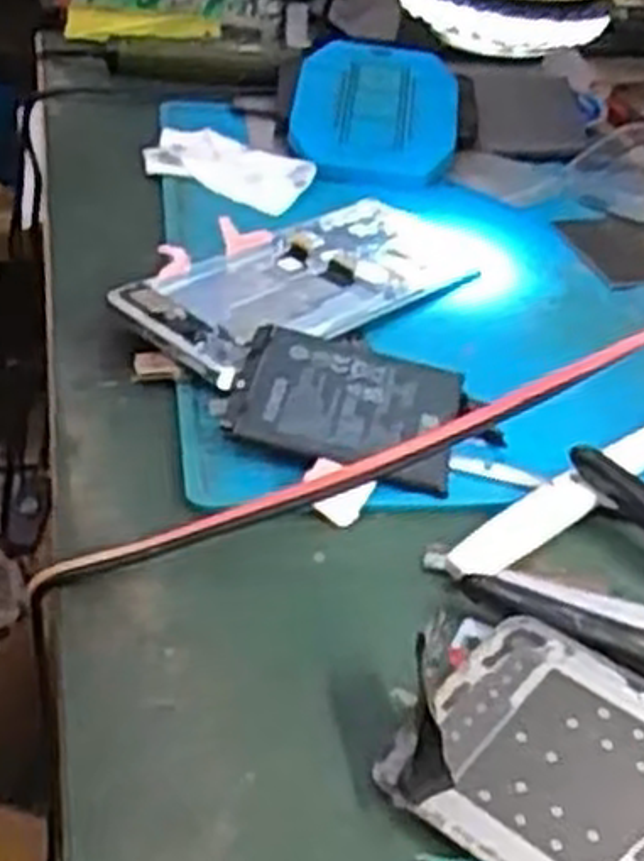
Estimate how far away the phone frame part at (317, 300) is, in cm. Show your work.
Edges: (158, 349), (467, 239)
Physical span ~ 13.8 cm
Apparent span = sqrt((467 - 158)**2 + (349 - 239)**2) = 328 px
Focal length ~ 1220 px
Distance from the camera = focal length * physical span / apparent span = 1220 * 13.8 / 328 = 51.3 cm
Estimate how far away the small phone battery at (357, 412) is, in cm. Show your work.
Edges: (228, 394), (450, 451)
Physical span ~ 8.1 cm
Apparent span = sqrt((450 - 228)**2 + (451 - 394)**2) = 229 px
Distance from the camera = focal length * physical span / apparent span = 1220 * 8.1 / 229 = 43.2 cm
